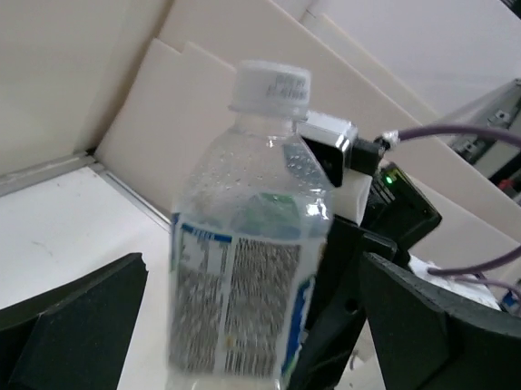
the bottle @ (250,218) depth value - 0.131 m.
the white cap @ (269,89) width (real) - 0.020 m.
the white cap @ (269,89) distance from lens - 0.129 m.
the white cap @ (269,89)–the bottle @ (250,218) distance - 0.048 m.
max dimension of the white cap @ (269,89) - 0.029 m.
